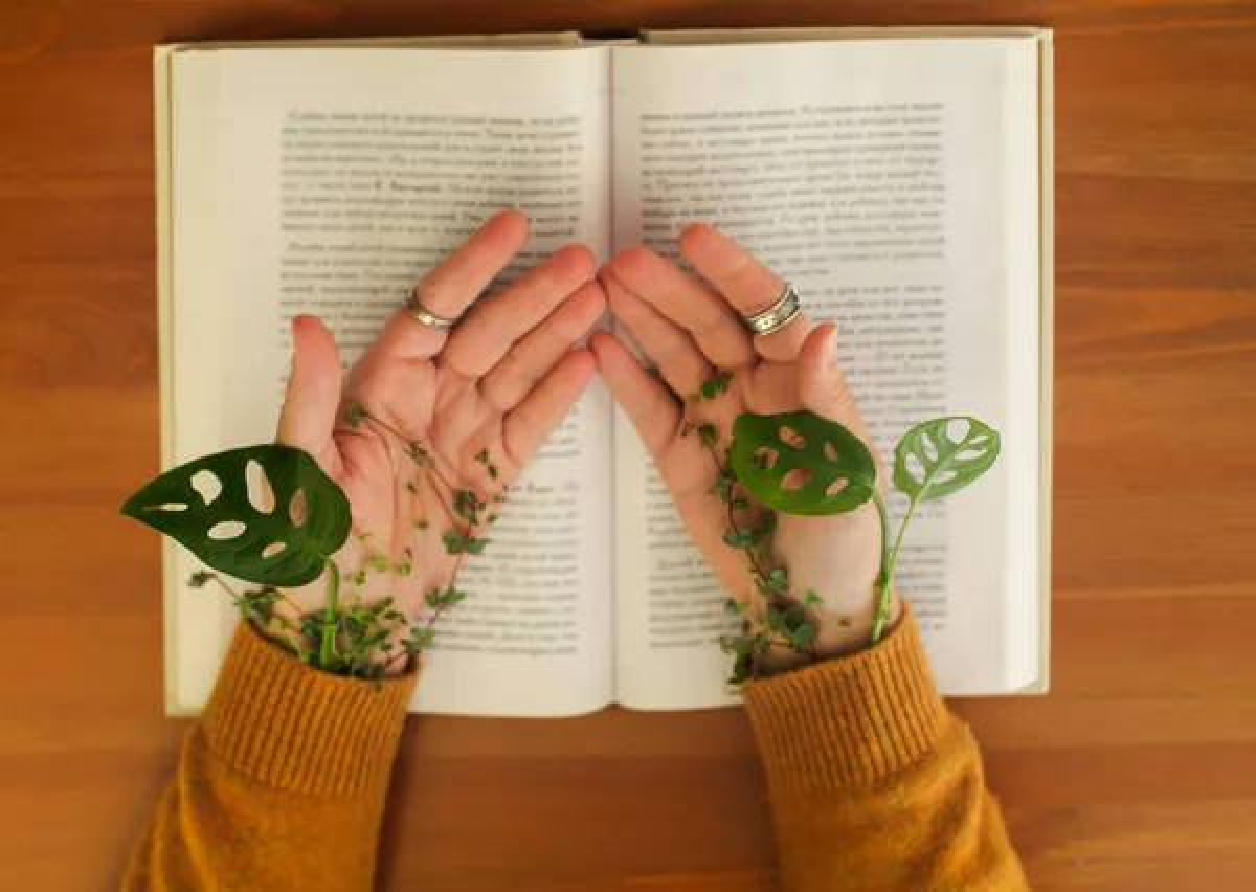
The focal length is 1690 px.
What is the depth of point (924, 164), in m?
0.618
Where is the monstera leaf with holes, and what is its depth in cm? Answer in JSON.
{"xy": [245, 524], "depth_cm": 54.5}
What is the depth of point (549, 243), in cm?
61.6
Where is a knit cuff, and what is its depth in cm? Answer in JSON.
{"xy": [302, 721], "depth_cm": 59.9}
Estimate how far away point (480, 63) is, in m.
0.607
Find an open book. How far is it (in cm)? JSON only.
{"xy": [610, 174], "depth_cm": 61.5}
